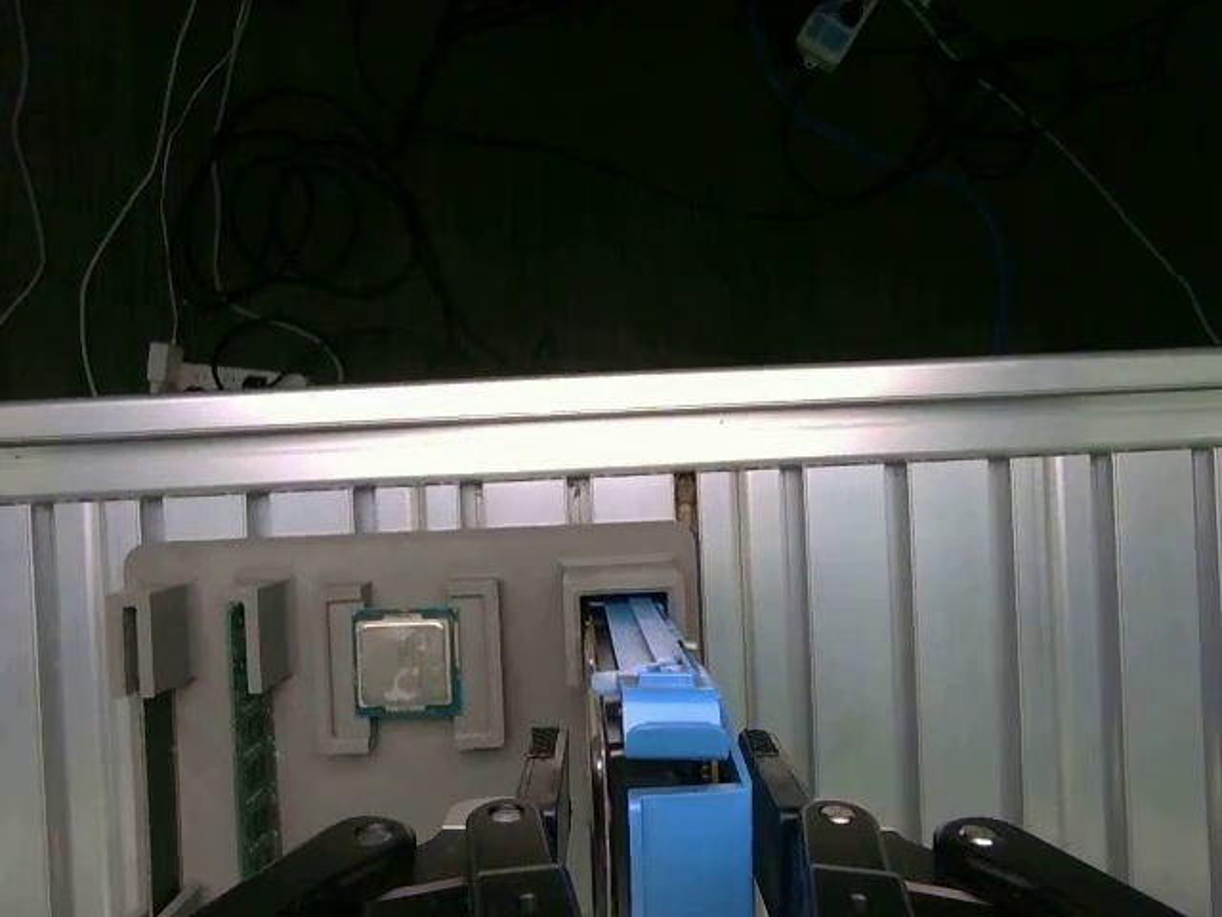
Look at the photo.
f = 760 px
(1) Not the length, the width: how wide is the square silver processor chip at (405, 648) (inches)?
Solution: 1.3 inches
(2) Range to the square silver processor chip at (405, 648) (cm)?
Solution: 26.1 centimetres
